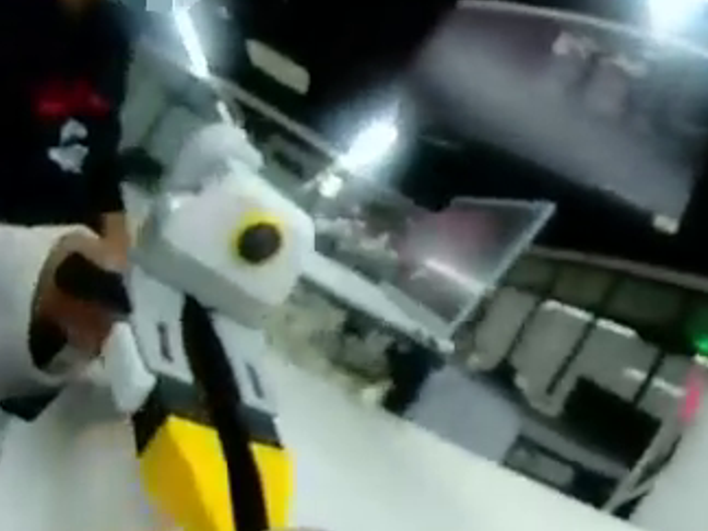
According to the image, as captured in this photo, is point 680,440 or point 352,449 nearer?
point 352,449

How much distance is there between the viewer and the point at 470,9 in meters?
0.88

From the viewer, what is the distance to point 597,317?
399.4 centimetres

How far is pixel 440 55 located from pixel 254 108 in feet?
12.02

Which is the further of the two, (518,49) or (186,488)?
(518,49)

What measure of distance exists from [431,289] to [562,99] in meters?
0.39

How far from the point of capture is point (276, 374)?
567 millimetres

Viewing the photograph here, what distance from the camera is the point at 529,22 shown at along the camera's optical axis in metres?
0.77

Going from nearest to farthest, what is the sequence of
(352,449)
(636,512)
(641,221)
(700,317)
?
(352,449), (641,221), (636,512), (700,317)

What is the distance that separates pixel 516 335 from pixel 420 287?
4.40 m

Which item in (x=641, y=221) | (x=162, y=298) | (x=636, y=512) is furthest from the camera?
(x=636, y=512)

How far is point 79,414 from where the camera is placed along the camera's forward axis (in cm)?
24.5

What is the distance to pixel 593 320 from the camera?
13.183 feet

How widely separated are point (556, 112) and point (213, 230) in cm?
66.4

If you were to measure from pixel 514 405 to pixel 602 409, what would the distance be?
1.59 m

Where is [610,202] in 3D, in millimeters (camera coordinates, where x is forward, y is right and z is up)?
(592, 364, 103)

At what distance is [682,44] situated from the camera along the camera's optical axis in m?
0.58

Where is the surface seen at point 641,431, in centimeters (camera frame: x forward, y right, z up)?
(284.0, 215.9, -120.3)

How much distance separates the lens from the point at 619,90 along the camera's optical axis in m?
0.62

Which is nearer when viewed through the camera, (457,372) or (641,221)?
(641,221)

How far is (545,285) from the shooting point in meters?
4.83

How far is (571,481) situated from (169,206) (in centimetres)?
273.3

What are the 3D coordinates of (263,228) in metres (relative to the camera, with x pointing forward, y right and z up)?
(0.207, -0.041, 0.017)
